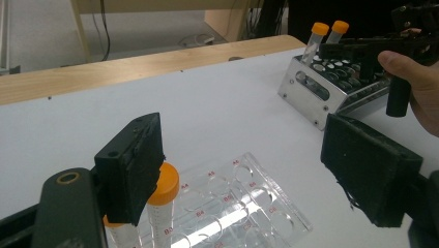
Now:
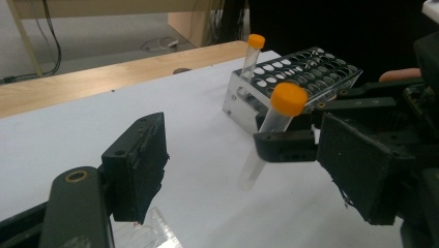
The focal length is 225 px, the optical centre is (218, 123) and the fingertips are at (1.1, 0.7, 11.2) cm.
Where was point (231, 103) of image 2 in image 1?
[288, 87]
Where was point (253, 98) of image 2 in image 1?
[311, 82]
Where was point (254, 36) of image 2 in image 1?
[319, 24]
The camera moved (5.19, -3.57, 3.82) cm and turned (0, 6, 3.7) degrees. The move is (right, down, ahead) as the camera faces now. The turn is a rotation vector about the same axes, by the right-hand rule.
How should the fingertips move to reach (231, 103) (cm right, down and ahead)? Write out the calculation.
Same point in image 1: (288, 87)
Lens distortion: small
Without the rotation = (288, 87) rotated by (0, -6, -3.7) degrees = (261, 84)
Parallax in x = 261 - 231 = 30 px
Pixels from centre = 261 - 218 = 43 px
Depth = (focal length * move right - pixels from centre * move ahead) / parallax = (225 * 5.19 - 43 * 3.82) / 30 = (1167.75 - 164.26) / 30 = 1003.49 / 30 = 33.4 cm
Right of the camera = (x - centre x) * depth / focal length = (231 - 218) * 33.4 / 225 = 1.9 cm
Down from the camera = (y - centre y) * depth / focal length = (103 - 123) * 33.4 / 225 = -3.0 cm
From the fingertips = (right, down, depth) - fingertips = (1.9, -3.0, 33.4) - (1.1, 0.7, 11.2) = (0.8, -3.7, 22.2) cm
Between the fingers? no
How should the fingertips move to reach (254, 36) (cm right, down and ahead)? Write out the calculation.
Same point in image 1: (319, 24)
Lens distortion: small
Without the rotation = (319, 24) rotated by (0, -6, -3.7) degrees = (286, 22)
Parallax in x = 286 - 254 = 32 px
Pixels from centre = 286 - 218 = 68 px
Depth = (focal length * move right - pixels from centre * move ahead) / parallax = (225 * 5.19 - 68 * 3.82) / 32 = (1167.75 - 259.76) / 32 = 907.99 / 32 = 28.4 cm
Right of the camera = (x - centre x) * depth / focal length = (254 - 218) * 28.4 / 225 = 4.5 cm
Down from the camera = (y - centre y) * depth / focal length = (36 - 123) * 28.4 / 225 = -11.0 cm
From the fingertips = (right, down, depth) - fingertips = (4.5, -11.0, 28.4) - (1.1, 0.7, 11.2) = (3.4, -11.7, 17.2) cm
Between the fingers? no
